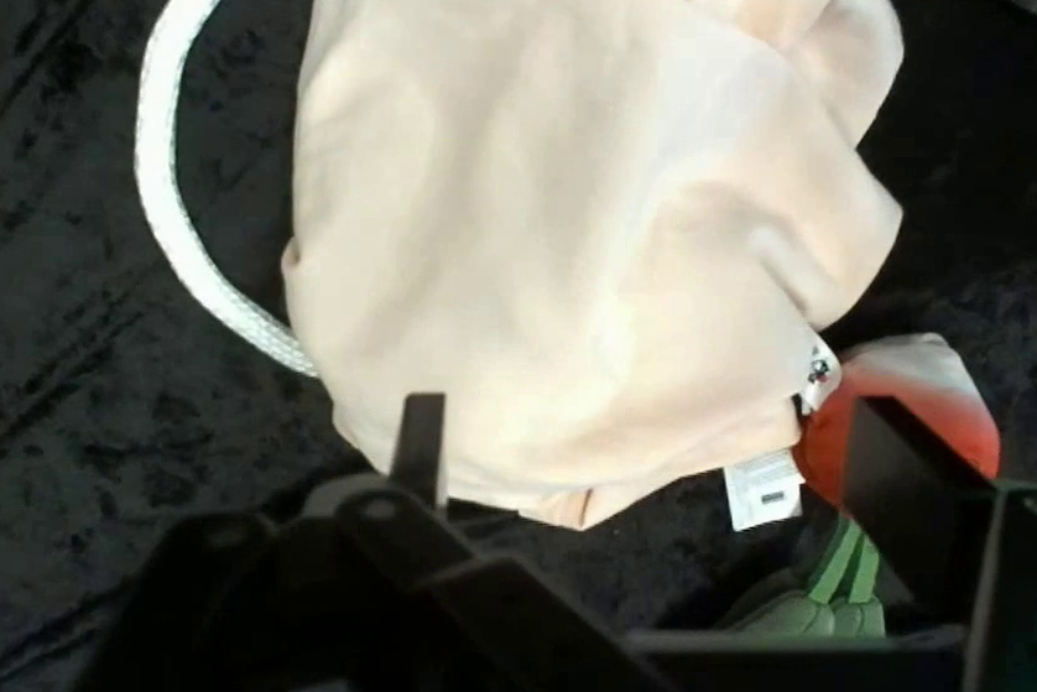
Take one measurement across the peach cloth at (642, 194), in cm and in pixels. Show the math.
True span ≈ 22.1 cm
Edge pixels: (294, 192), (892, 196)
Span in pixels = √((892 − 294)² + (196 − 192)²) = 598 px
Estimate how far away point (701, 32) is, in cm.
28.4
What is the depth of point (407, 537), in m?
0.109
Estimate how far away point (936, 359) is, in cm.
35.6
